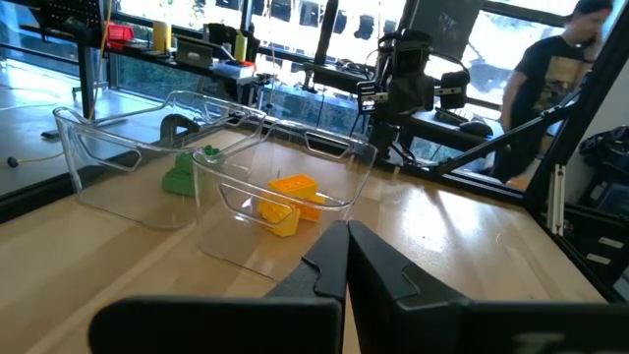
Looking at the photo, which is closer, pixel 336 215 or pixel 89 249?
pixel 89 249

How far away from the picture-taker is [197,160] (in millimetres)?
361

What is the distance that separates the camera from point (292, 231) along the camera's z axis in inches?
16.87

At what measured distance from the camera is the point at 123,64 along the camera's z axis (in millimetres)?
3693

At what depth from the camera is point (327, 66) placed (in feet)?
4.13

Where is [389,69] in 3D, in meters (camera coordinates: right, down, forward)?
(0.151, -0.232, 0.664)

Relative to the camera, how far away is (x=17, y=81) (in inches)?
136.30

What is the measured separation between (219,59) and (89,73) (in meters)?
1.37

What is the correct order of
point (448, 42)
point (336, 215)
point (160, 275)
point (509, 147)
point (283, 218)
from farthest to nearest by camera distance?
point (448, 42), point (509, 147), point (336, 215), point (283, 218), point (160, 275)

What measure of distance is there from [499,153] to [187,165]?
2.412 ft

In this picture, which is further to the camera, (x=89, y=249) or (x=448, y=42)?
(x=448, y=42)

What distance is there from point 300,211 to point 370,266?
0.36 metres

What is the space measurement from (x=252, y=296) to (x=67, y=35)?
8.390ft

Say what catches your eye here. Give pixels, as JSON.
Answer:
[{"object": "person", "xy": [550, 79]}]

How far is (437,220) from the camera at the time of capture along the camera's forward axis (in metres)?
0.56

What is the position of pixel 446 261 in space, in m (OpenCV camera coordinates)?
(0.183, 0.115, 0.449)

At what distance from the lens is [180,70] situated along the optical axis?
2.06 metres

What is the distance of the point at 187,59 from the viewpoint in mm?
2020
